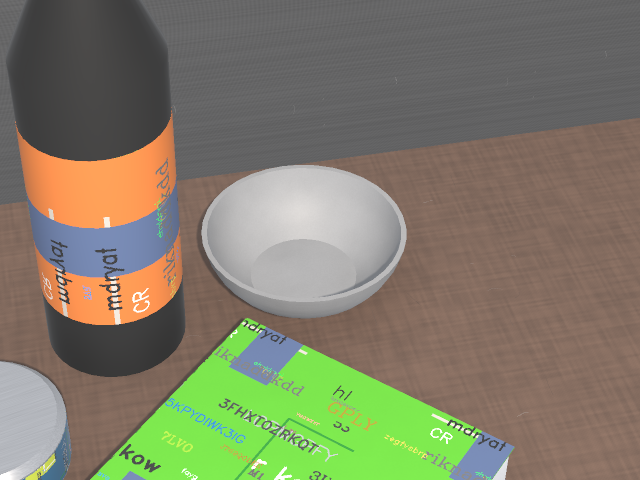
nearer of point (611, 90) and the bowl at (303, 239) = the bowl at (303, 239)
camera depth of point (177, 287) = 0.778 metres
measured distance the bowl at (303, 239) to point (104, 197) = 0.189 metres
spatial distance point (582, 78) to point (62, 53) = 0.659 metres
